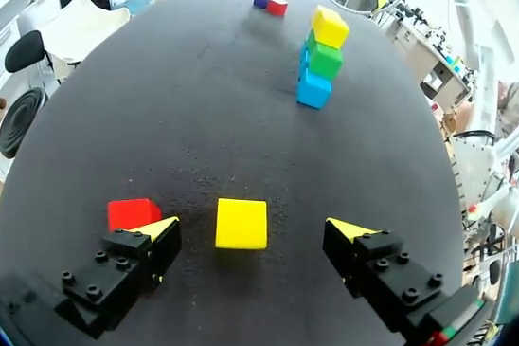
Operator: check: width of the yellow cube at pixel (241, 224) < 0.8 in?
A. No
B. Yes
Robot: A
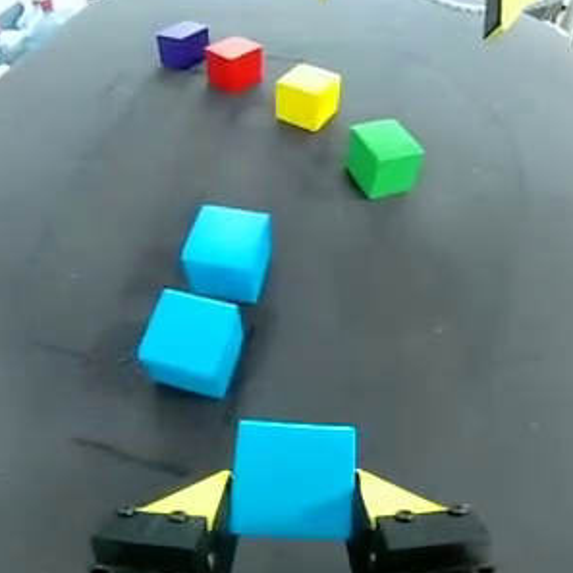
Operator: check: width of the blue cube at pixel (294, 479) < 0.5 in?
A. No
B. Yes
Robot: A
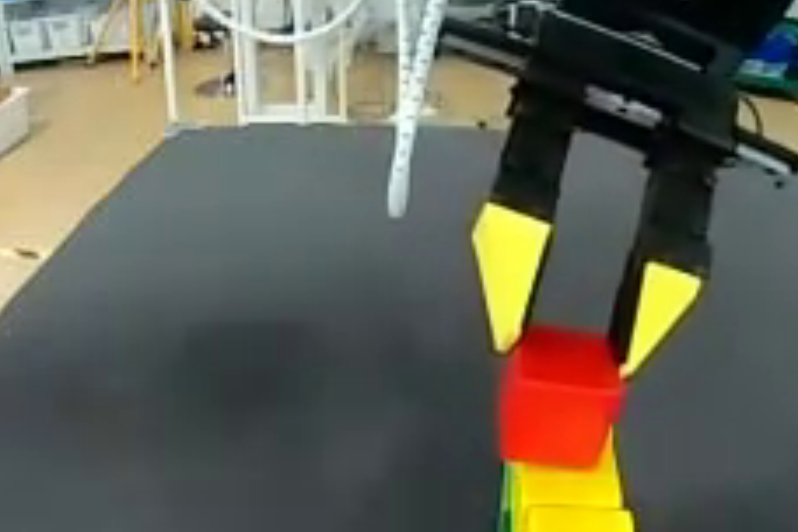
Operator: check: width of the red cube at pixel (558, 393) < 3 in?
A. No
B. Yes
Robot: B
